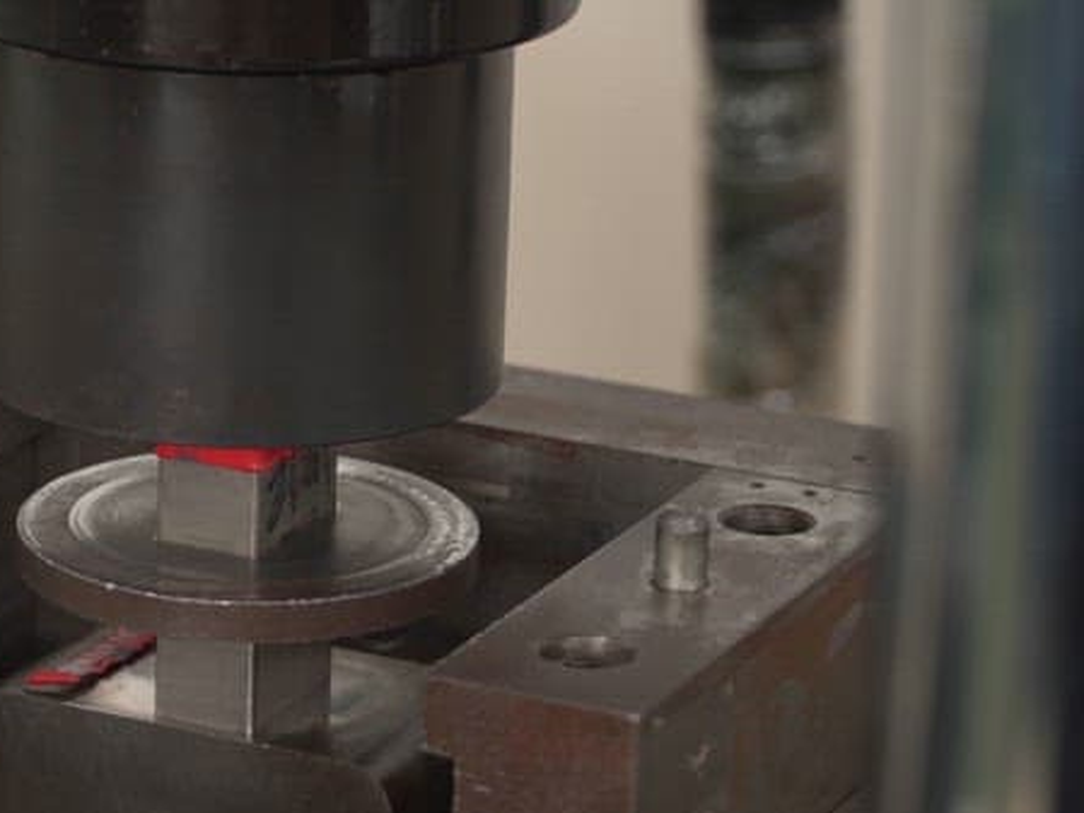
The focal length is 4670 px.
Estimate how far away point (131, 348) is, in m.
0.97
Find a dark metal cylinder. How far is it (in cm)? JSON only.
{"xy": [240, 247], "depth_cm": 96.2}
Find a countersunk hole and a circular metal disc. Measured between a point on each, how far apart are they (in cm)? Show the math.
Countersunk hole: pixel (587, 652), depth ≈ 103.1 cm
Circular metal disc: pixel (235, 592), depth ≈ 105.1 cm
Difference across the image ≈ 7.9 cm
Depth difference = 105.1 − 103.1 = 2.0 cm
Straight-line distance = √(difference across the image² + depth difference²) = √(7.9² + 2.0²) = 8.1 cm
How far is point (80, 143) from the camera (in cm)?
96.9
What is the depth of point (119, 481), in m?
1.12
